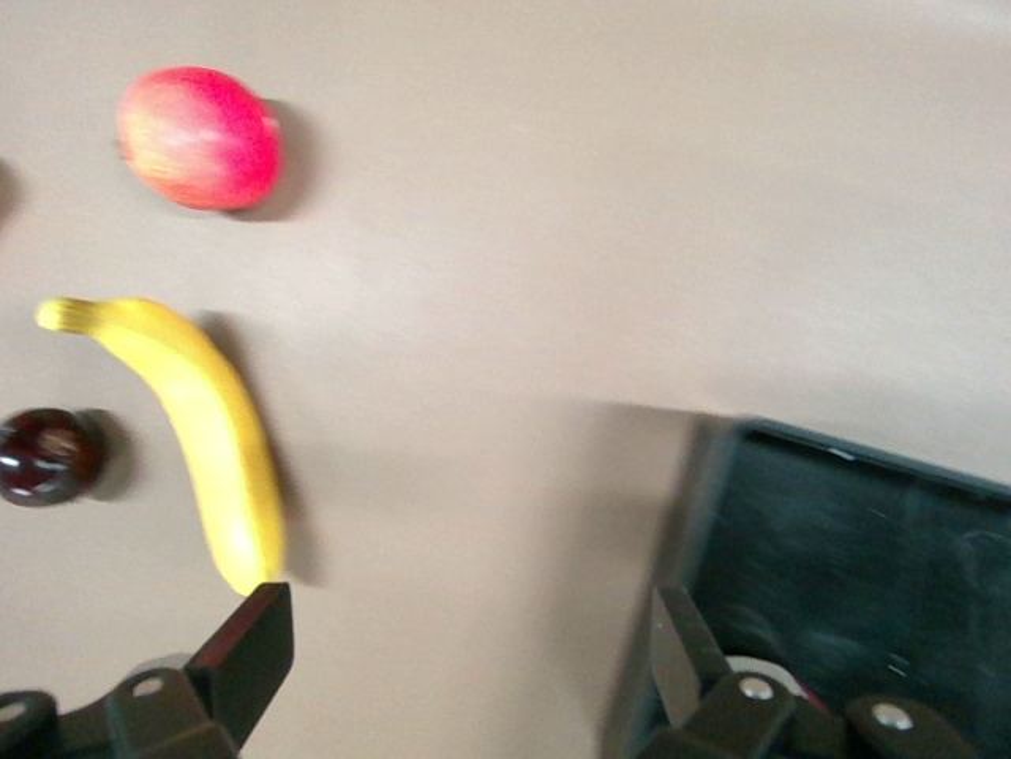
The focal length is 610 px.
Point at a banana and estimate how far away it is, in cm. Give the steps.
Location: (201, 394)
Edge pixels: (104, 302), (283, 548)
Span in the image = sqrt((283 - 104)**2 + (548 - 302)**2) = 304 px
True span ~ 16.9 cm
Depth = focal length * true span / span in the image = 610 * 16.9 / 304 = 33.9 cm
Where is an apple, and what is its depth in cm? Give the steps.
Location: (198, 138)
Edge pixels: (199, 68), (199, 207)
Span in the image = 207 - 68 = 139 px
True span ~ 7.0 cm
Depth = focal length * true span / span in the image = 610 * 7.0 / 139 = 30.7 cm
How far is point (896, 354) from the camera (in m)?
0.342
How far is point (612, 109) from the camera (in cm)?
35.1
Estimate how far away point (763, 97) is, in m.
0.341
